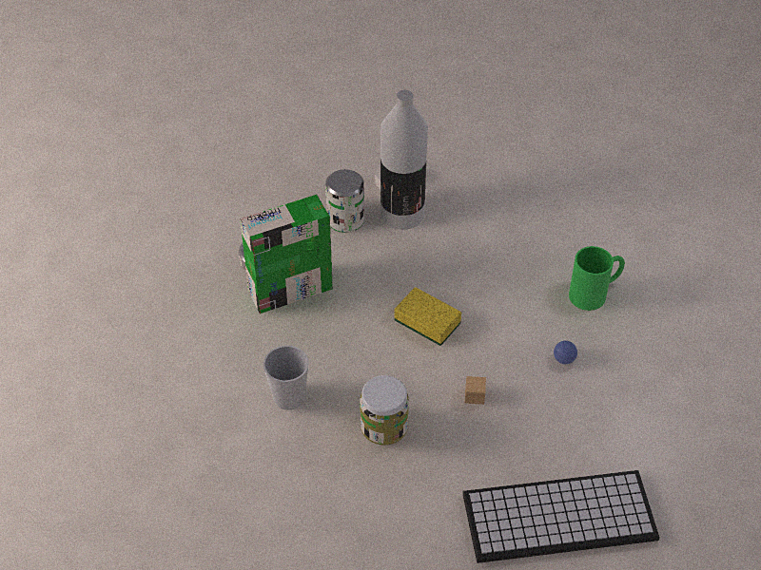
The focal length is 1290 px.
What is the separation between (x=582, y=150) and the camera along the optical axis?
2.70m

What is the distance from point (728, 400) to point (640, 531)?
0.34 meters

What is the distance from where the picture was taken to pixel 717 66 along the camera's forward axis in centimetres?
288.3

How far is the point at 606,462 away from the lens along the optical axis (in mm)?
2205

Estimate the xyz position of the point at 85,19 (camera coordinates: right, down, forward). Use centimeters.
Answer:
(-68.2, -61.4, 298.4)

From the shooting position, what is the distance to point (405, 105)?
234.8 cm

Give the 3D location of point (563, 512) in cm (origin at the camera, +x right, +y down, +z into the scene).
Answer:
(30.1, 37.5, 212.5)

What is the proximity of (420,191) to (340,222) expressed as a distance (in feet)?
0.56

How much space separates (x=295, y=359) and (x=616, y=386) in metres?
0.58

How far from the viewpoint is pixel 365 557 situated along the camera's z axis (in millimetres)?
2087

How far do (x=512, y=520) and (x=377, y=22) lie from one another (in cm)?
133.6

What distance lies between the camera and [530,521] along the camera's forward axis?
211.1 cm

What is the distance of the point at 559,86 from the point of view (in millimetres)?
2835

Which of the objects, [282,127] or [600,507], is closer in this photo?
[600,507]

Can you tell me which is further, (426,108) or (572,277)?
(426,108)

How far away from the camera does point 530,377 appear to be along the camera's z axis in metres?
2.32

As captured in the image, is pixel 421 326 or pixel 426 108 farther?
pixel 426 108
